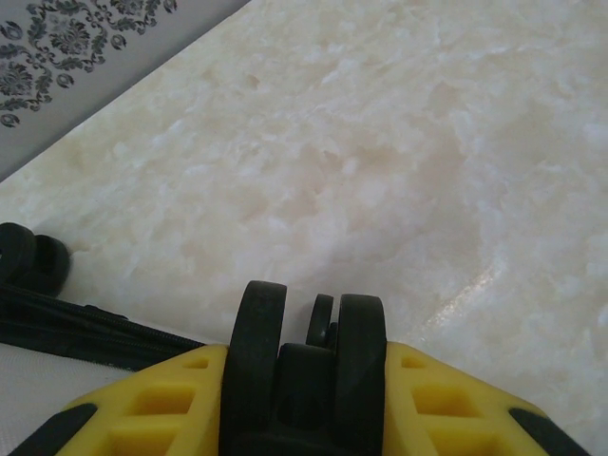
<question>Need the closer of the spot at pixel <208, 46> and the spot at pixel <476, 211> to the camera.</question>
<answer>the spot at pixel <476, 211></answer>
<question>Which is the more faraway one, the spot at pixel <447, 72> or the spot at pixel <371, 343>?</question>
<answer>the spot at pixel <447, 72></answer>
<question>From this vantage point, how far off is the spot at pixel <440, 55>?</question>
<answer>0.341 m</answer>
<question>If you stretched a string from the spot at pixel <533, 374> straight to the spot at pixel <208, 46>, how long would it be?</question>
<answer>0.404 m</answer>
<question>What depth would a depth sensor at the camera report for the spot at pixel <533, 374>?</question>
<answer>0.260 m</answer>
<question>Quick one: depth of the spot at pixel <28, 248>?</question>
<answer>0.294 m</answer>
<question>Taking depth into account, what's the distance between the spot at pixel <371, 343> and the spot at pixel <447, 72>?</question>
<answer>0.325 m</answer>
